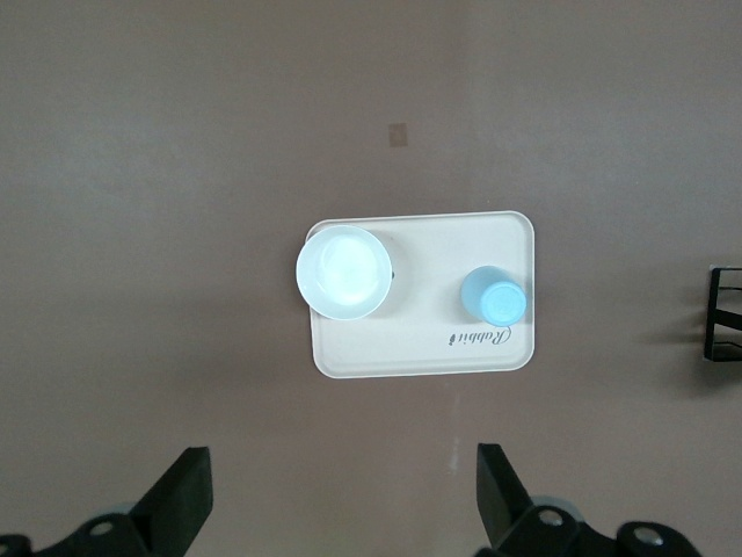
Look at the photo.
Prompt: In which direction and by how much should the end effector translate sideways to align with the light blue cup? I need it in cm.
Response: 14.9 centimetres to the right

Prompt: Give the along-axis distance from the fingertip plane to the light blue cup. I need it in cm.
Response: 36.8 centimetres

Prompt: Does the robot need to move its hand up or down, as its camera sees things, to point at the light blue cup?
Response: up

